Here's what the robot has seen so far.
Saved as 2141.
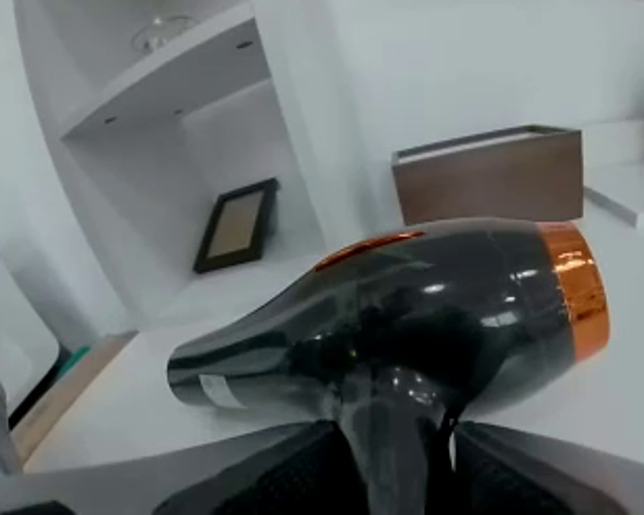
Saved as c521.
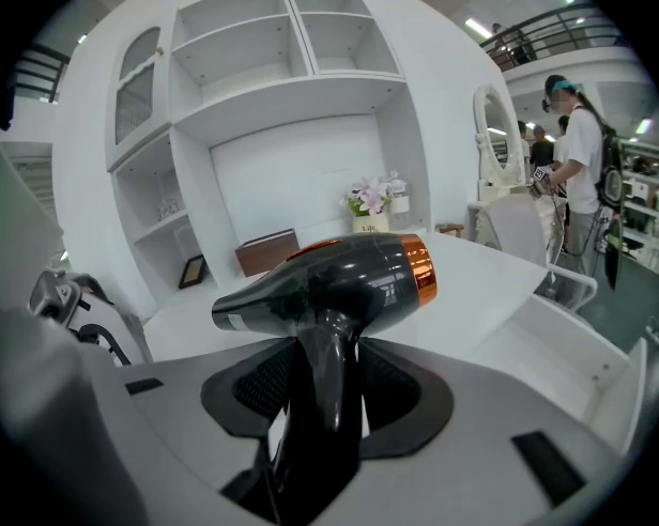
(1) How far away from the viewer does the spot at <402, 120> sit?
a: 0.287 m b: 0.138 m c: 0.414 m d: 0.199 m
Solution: c
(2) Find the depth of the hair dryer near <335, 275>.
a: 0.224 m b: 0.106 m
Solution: b
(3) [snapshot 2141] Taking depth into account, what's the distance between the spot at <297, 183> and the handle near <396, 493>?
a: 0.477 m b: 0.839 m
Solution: a
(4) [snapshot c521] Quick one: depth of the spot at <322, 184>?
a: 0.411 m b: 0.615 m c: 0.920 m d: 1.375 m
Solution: b
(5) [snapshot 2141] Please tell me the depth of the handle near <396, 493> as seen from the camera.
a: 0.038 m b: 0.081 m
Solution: b
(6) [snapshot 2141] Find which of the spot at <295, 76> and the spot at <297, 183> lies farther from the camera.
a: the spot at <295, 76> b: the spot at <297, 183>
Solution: b
